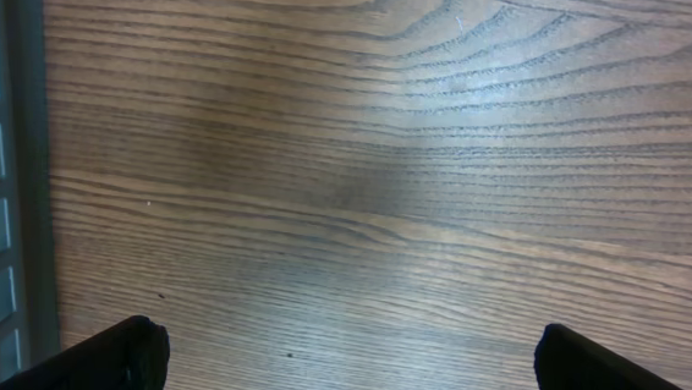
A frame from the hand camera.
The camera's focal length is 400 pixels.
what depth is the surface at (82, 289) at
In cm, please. about 26 centimetres
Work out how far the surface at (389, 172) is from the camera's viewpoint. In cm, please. about 23 centimetres
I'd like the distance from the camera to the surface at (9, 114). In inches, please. about 8 inches
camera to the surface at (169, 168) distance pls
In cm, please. about 23 centimetres
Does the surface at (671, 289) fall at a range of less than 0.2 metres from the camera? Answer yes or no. no
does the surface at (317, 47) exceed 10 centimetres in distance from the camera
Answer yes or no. yes
